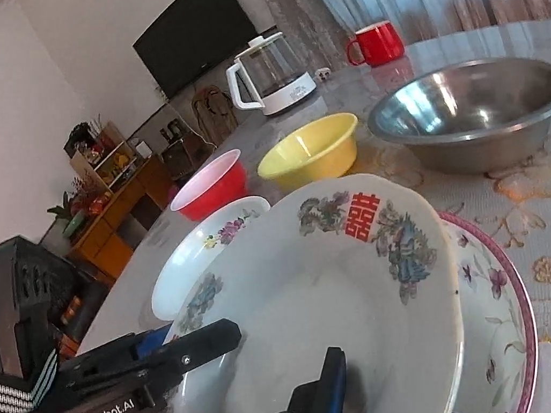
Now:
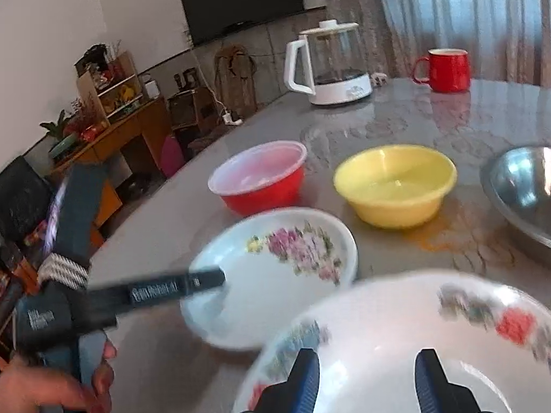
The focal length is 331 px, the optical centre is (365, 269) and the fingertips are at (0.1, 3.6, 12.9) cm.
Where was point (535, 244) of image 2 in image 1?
[428, 150]
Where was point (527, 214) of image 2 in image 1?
[431, 136]
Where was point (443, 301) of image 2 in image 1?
[302, 218]
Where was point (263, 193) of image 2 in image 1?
[210, 198]
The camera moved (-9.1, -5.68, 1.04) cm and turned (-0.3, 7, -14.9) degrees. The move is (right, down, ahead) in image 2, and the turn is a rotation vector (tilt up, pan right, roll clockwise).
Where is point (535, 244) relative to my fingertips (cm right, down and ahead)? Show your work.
In image 1: (428, 150)
Lens distortion: too large to triangulate
Depth: about 24.8 cm
Right of the camera: about 14.1 cm
Down from the camera: about -2.1 cm
From the fingertips = (right, down, depth) - fingertips = (14.1, -2.1, 24.8) - (0.1, 3.6, 12.9) = (14.0, -5.7, 11.9) cm
If I closed now, would that point be between the fingertips? no
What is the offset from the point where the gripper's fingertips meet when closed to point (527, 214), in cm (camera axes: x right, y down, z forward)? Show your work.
In image 1: (431, 136)
Lens distortion: too large to triangulate
Depth: about 27.2 cm
Right of the camera: about 14.7 cm
Down from the camera: about -4.9 cm
From the fingertips = (right, down, depth) - fingertips = (14.7, -4.9, 27.2) - (0.1, 3.6, 12.9) = (14.6, -8.5, 14.3) cm
If I closed now, would that point be between the fingertips? no
